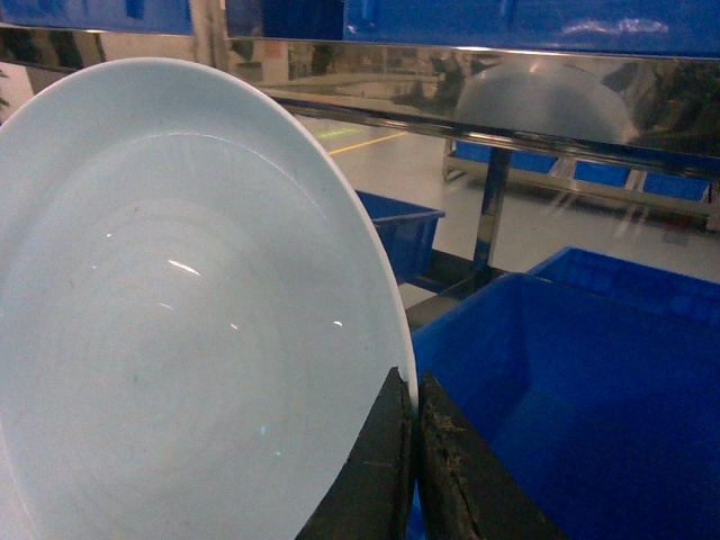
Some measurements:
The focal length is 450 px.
the tray located at (179, 326)–the spot at (68, 401) distance (centimetres): 5
depth to the spot at (68, 401) (centimetres): 15
Euclidean the spot at (161, 144)–the spot at (488, 226) (centimetres): 101
the tray located at (179, 326) depth (from camera) (centimetres): 13
